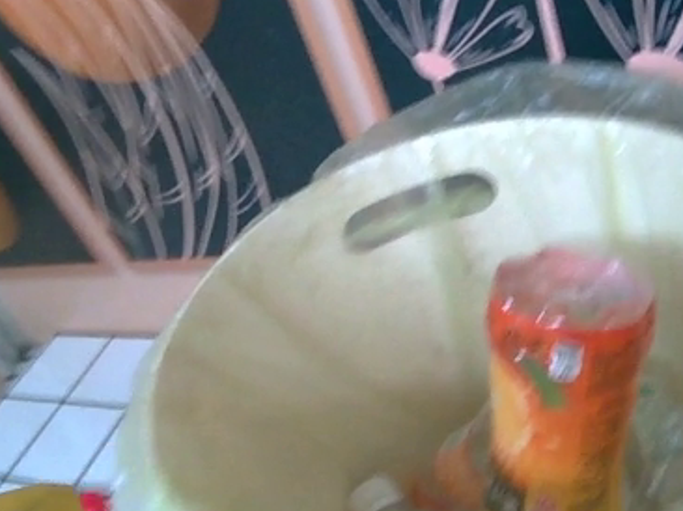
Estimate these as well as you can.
Input: Which one is closer to the lens, the bin seen at (x=265, y=353) or the orange bottle seen at (x=560, y=409), in this image?
A. the orange bottle B. the bin
Output: A
Input: How far away from the viewer does the spot at (x=644, y=120) sit?
A. 98cm B. 167cm C. 33cm D. 57cm
Output: C
Input: What's the depth to the spot at (x=422, y=189)?
A. 19cm B. 41cm C. 4cm D. 9cm
Output: B
Input: If I'm looking through this camera, how far away is the spot at (x=198, y=407)?
A. 18cm B. 33cm
Output: B
Input: Roughly how far is the orange bottle seen at (x=560, y=409) from the spot at (x=394, y=179) in the actual scene?
A. 17cm B. 8cm
Output: A
Input: What depth does the camera see the spot at (x=124, y=211) at?
A. 106cm B. 74cm C. 152cm D. 218cm
Output: B
Input: the depth at the spot at (x=549, y=232)?
A. 60cm B. 40cm
Output: B
